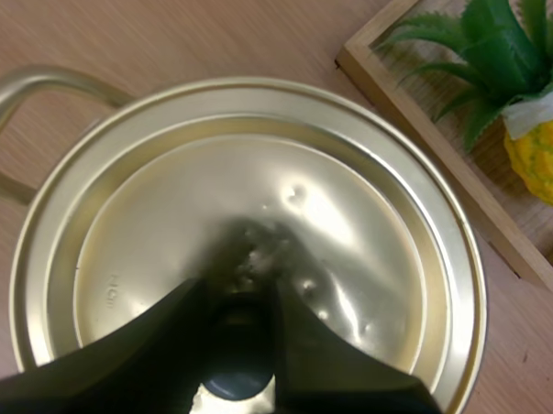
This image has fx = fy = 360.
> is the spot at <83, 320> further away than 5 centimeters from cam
yes
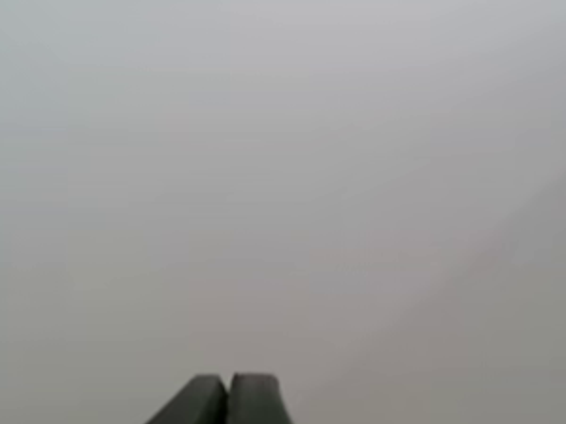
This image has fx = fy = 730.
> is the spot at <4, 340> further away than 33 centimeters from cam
yes
